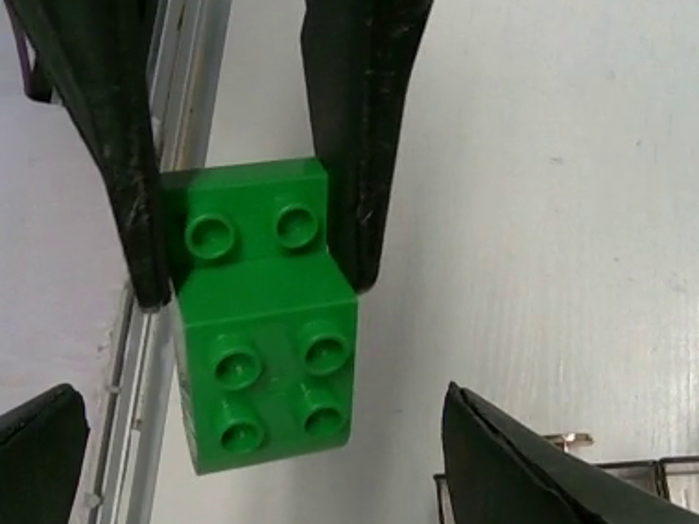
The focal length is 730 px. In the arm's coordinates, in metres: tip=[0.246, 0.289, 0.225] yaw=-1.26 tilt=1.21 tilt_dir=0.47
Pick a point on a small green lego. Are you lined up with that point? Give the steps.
Small green lego: at (266, 299)
Where the gripper would land, going straight down: (263, 405)
Offset right in the picture ≈ 0.012 m
Offset up in the picture ≈ 0.013 m
Picture right, in the arm's axes = (cos(yaw), sin(yaw)) = (cos(-1.26), sin(-1.26)) = (0.306, -0.952)
Picture up, in the arm's axes = (-sin(yaw), cos(yaw)) = (0.952, 0.306)
Move = offset right × picture right + offset up × picture up = 0.012 × (0.306, -0.952) + 0.013 × (0.952, 0.306) = (0.016, -0.007) m
Target = tip + move = (0.246, 0.289) + (0.016, -0.007) = (0.262, 0.282) m
Distance to move = √(0.016² + (-0.007)²) = 0.017 m
Lined up (within 0.02 m)? 0.017 < 0.02, so yes
